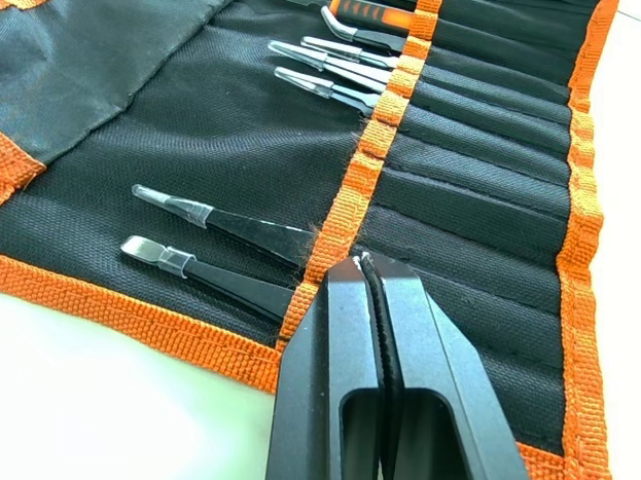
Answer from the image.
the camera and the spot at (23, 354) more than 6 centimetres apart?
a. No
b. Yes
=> b
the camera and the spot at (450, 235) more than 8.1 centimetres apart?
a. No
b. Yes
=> b
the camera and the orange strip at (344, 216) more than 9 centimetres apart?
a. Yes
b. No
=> a
